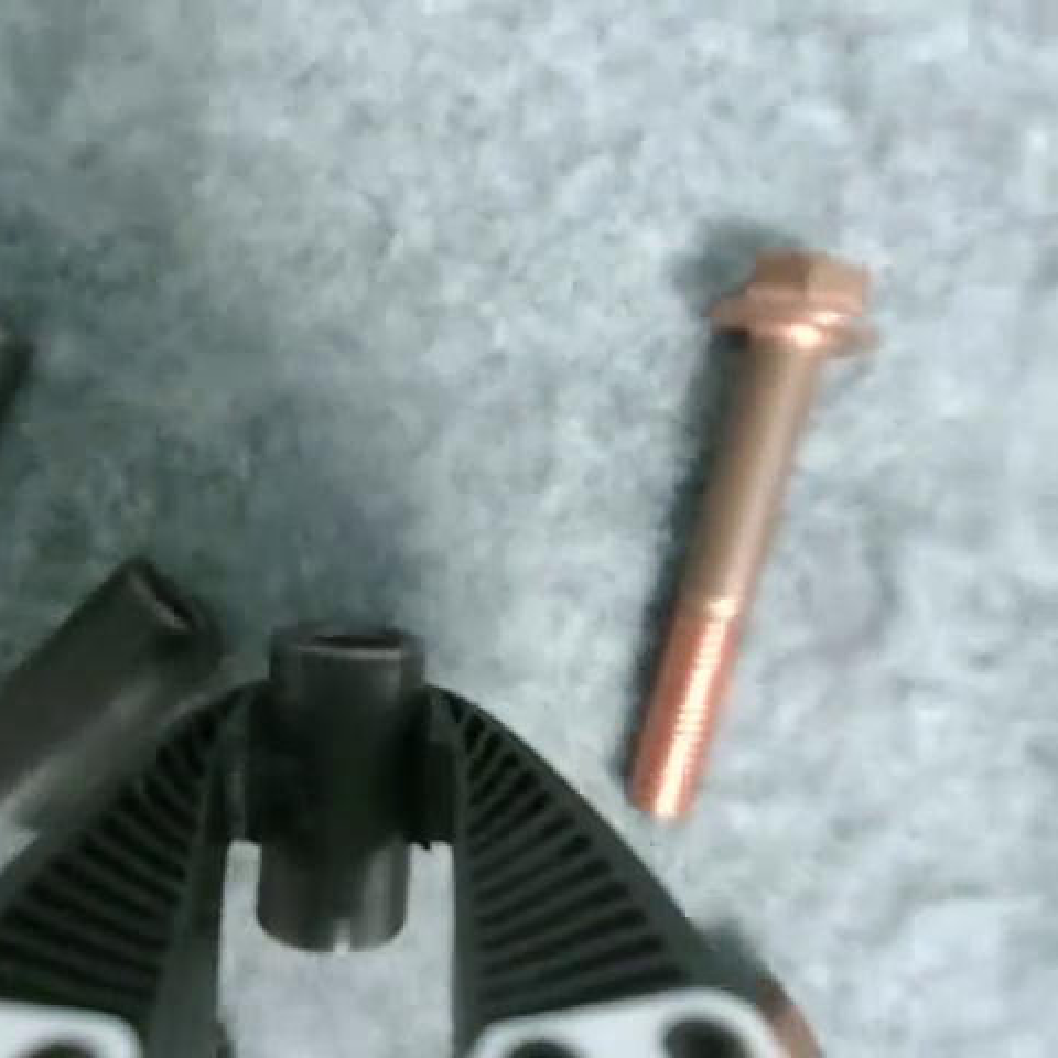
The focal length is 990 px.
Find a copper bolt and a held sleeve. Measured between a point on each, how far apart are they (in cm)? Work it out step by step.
Copper bolt: pixel (754, 532), depth ≈ 12.5 cm
Held sleeve: pixel (329, 847), depth ≈ 11.1 cm
Gap in the image plane ≈ 6.3 cm
Depth gap = 12.5 - 11.1 = 1.4 cm
Total distance = √(gap in the image plane² + depth gap²) = √(6.3² + 1.4²) = 6.5 cm
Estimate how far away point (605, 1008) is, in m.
0.075
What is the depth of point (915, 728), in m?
0.132
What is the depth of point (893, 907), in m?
0.132
